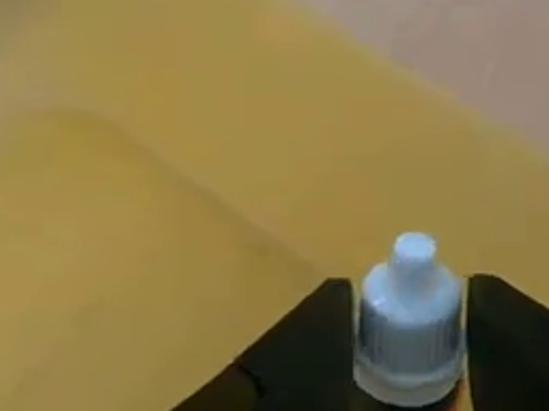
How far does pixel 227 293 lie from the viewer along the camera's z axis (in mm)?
156

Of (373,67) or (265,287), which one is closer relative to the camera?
(265,287)

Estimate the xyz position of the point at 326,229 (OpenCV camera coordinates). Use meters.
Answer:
(0.012, 0.006, 0.165)

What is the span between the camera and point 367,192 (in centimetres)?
17.1

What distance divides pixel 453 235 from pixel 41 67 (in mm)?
116

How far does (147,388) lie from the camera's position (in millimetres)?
145

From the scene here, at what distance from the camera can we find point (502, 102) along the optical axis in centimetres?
18.7

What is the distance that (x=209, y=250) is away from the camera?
16.2cm

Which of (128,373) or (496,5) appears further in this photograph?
(496,5)

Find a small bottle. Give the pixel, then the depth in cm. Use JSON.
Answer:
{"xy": [399, 381], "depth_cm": 9.6}

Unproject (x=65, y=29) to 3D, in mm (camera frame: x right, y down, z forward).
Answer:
(-58, -49, 197)

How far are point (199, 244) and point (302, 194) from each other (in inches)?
1.10

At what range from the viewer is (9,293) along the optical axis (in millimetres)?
156

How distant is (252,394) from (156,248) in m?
0.10

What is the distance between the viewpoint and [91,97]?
0.18 metres

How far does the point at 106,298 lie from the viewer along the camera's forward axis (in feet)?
0.51

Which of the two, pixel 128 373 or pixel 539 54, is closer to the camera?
pixel 128 373

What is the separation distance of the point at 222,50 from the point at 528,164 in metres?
0.09
